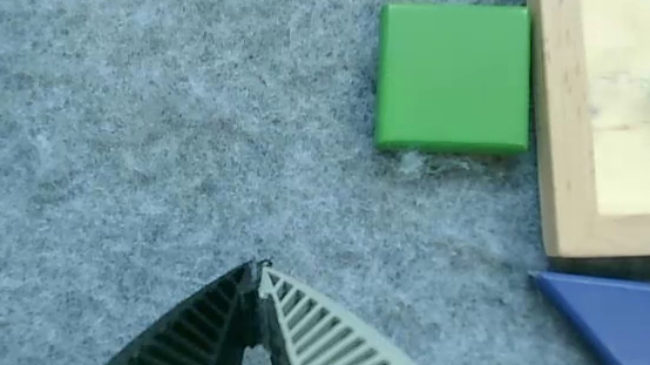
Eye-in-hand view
Q: The green square: how wide, in cm?
A: 3.5
